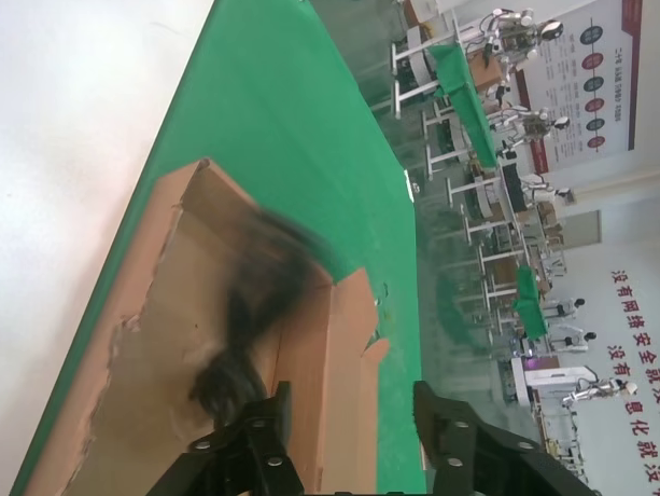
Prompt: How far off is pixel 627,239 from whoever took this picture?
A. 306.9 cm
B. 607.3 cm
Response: B

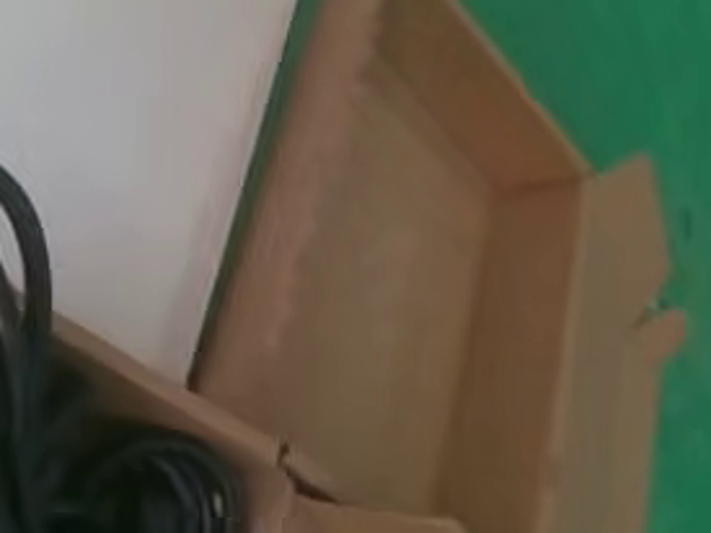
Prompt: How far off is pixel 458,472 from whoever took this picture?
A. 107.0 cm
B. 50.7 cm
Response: B

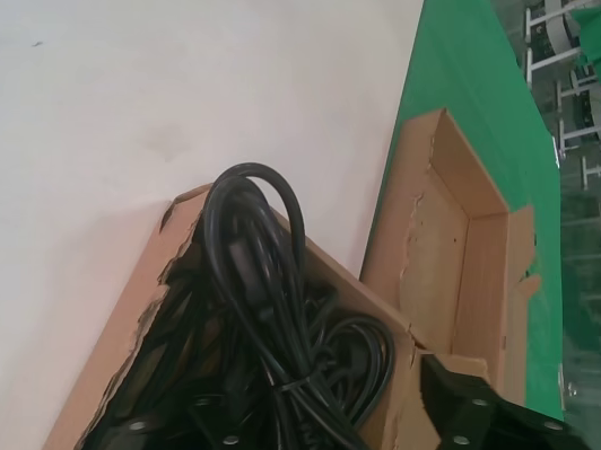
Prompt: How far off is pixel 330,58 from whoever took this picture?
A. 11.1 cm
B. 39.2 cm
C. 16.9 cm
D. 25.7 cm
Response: B

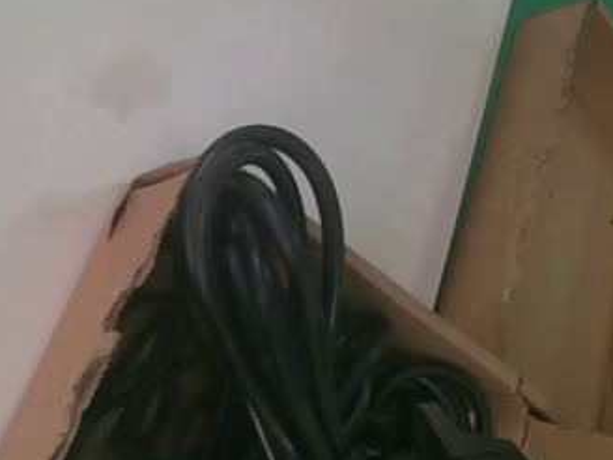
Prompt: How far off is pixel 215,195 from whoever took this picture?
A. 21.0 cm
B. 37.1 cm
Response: A

